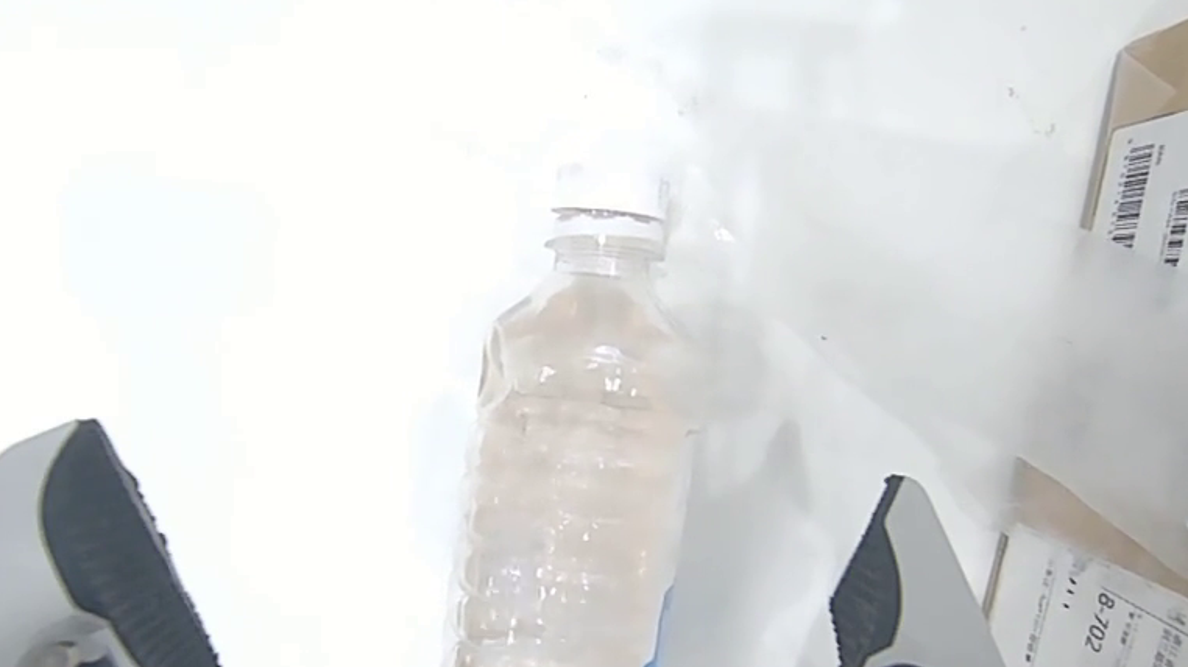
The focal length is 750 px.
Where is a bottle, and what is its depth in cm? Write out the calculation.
Pixel: (588, 415)
Opposite edges: (469, 482), (683, 511)
Size in the image = √((683 - 469)² + (511 - 482)²) = 216 px
Actual size ≈ 5.7 cm
Depth = focal length · actual size / size in the image = 750 · 5.7 / 216 = 19.8 cm
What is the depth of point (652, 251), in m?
0.19
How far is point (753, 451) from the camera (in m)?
0.24
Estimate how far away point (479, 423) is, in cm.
20.0
